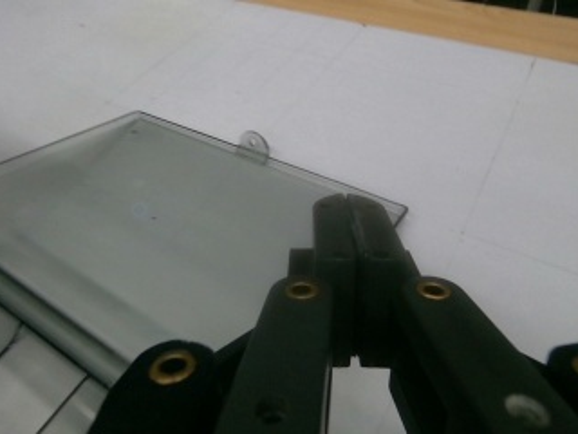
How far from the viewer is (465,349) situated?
57 millimetres

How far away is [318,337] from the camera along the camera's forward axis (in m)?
0.06

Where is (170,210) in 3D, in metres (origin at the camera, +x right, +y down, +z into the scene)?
(-0.061, -0.003, 0.206)

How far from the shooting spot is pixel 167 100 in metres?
0.27

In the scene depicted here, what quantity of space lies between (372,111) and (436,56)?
7.1 centimetres

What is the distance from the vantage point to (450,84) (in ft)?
0.79

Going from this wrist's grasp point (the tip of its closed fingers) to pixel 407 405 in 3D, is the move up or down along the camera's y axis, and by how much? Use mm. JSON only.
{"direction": "down", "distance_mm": 26}

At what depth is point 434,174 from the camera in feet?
0.65

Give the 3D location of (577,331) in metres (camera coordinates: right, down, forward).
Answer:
(0.109, 0.044, 0.141)

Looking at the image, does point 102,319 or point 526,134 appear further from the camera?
point 526,134

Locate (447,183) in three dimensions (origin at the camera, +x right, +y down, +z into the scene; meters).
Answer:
(0.080, -0.017, 0.193)

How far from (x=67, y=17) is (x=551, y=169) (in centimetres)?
40.4

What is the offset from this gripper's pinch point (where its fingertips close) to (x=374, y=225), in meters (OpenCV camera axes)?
(0.005, -0.007, -0.019)

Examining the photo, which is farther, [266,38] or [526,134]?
[266,38]

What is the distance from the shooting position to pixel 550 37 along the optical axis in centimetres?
27.9

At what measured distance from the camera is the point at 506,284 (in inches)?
6.16

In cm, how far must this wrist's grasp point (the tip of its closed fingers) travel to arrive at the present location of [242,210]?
9.7

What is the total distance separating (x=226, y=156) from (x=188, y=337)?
4.12 inches

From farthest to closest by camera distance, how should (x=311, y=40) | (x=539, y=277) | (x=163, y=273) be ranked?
(x=311, y=40) > (x=163, y=273) > (x=539, y=277)

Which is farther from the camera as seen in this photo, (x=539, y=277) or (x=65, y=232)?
(x=65, y=232)

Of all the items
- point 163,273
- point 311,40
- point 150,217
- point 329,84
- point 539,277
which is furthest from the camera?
point 311,40

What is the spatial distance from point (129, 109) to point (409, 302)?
250 millimetres

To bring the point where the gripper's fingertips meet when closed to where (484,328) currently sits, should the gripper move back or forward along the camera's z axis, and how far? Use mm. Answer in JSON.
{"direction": "back", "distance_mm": 50}

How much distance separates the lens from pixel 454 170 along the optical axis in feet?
0.65

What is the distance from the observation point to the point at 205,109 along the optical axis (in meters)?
0.25

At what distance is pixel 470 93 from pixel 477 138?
40 mm

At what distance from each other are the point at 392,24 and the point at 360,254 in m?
0.28
